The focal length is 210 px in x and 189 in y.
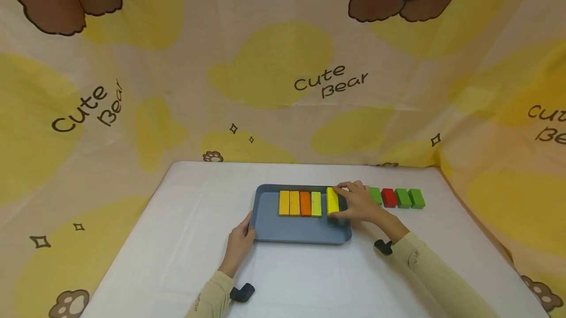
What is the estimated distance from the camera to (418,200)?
2.031 feet

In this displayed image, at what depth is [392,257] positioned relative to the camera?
493 mm

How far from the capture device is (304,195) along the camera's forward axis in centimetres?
65.4

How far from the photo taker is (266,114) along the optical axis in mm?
611

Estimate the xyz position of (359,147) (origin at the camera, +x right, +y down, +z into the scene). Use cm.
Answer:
(23.9, -4.0, 67.7)

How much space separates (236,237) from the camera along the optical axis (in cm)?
51.5

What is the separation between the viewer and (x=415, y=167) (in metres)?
0.744

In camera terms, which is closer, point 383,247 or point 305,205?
point 383,247

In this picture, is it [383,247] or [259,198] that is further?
[259,198]

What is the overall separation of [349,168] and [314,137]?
202mm

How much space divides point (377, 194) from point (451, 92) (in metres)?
0.364

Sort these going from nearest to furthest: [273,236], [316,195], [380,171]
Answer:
[273,236], [316,195], [380,171]

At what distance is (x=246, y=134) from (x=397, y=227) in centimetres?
50.4

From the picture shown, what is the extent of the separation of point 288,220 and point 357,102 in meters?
0.416

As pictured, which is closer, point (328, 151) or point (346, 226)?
point (346, 226)

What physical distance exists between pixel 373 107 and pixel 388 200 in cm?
31.0

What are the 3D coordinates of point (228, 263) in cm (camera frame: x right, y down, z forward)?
(-13.1, 26.4, 47.3)

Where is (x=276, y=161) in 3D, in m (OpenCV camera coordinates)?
(-0.034, 0.010, 0.776)

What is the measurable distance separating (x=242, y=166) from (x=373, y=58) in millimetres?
540

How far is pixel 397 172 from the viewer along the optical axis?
28.76 inches

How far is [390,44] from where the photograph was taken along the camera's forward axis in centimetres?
46.4

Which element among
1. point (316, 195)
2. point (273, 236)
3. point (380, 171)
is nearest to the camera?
point (273, 236)

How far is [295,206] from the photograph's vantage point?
2.055ft
